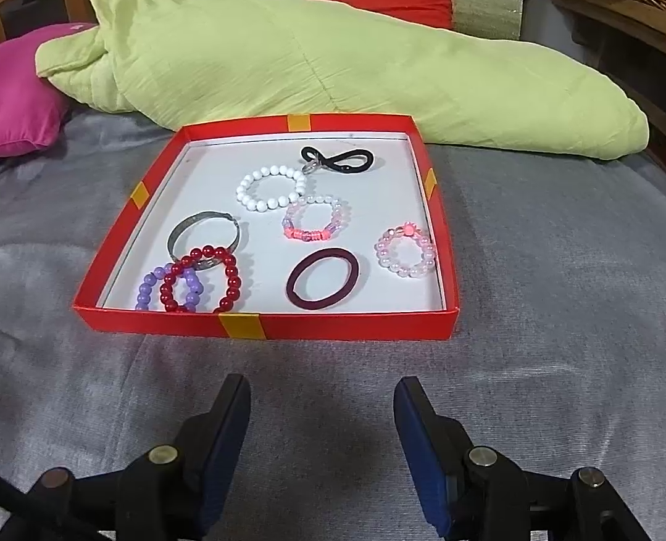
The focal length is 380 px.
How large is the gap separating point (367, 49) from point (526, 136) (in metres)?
0.206

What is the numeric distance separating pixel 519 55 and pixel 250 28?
0.334 meters

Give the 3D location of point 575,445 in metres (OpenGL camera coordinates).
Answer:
(0.146, -0.102, -0.174)

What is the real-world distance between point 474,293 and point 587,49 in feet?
3.345

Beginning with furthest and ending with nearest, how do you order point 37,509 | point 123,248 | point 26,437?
1. point 123,248
2. point 26,437
3. point 37,509

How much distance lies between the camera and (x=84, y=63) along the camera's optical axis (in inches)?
15.48

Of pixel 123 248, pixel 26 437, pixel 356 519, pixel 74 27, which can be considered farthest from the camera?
pixel 74 27

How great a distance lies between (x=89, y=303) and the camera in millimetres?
246

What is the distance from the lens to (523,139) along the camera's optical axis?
0.380 m

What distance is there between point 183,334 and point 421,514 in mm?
185

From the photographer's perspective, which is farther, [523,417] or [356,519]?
[523,417]

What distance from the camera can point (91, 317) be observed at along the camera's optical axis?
23.5 cm

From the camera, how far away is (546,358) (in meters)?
0.216

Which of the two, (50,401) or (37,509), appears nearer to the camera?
(37,509)

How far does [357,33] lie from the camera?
1.245 feet

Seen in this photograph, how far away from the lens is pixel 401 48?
14.90 inches

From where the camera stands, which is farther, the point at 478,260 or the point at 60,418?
the point at 478,260

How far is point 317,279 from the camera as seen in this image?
26.3 cm

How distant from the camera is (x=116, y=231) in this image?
11.35 inches

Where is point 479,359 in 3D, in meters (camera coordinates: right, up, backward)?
(0.092, -0.055, -0.219)

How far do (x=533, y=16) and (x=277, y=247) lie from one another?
3.300 ft

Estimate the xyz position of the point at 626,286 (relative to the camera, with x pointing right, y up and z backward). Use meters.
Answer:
(0.255, -0.011, -0.257)

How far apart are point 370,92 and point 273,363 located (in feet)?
1.043
